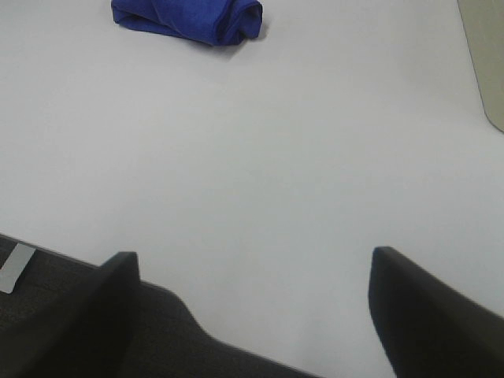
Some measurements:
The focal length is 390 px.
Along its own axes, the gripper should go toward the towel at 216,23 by 30 mm left and 73 mm up.
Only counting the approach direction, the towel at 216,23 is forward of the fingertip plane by 327 mm.
